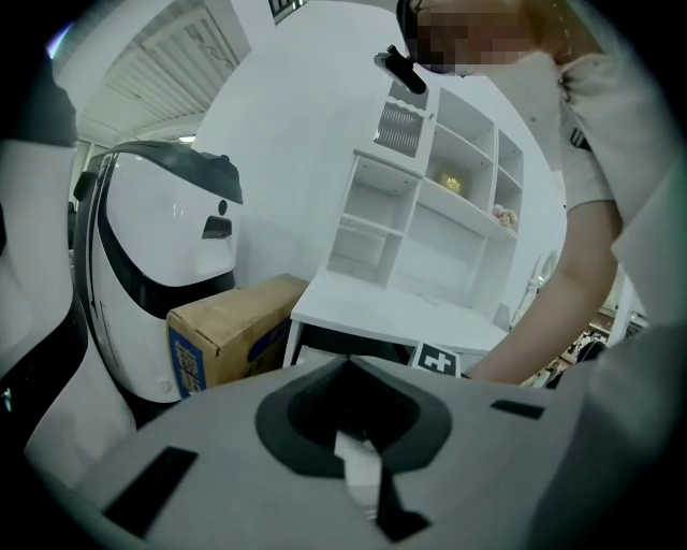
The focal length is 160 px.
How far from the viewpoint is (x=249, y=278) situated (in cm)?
86.0

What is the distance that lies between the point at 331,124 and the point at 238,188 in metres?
0.646

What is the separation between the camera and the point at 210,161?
34.2 cm

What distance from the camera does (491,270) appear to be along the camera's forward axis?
2.633ft

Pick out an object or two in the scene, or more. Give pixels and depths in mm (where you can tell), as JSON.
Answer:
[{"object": "white worktop", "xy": [397, 312], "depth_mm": 479}, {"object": "large white rounded machine", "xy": [161, 247]}, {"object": "brown cardboard box", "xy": [232, 333], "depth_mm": 279}]

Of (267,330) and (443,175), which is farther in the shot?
(443,175)

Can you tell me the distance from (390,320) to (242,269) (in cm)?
85.3

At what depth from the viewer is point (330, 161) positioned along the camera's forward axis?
76.7 cm

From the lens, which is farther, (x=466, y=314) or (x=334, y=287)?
(x=466, y=314)

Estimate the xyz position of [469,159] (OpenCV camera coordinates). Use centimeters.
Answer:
(67.5, -62.3, 63.0)

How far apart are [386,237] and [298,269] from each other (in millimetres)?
495

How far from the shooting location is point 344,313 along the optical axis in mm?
357

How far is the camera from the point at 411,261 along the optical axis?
2.886ft

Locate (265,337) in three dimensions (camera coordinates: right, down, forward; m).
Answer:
(-0.217, 0.174, 0.409)

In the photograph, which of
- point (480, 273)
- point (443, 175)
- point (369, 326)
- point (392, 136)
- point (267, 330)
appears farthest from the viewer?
point (480, 273)

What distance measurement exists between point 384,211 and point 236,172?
0.701 meters

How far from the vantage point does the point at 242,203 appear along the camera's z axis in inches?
23.28

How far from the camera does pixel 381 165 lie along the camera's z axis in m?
0.557
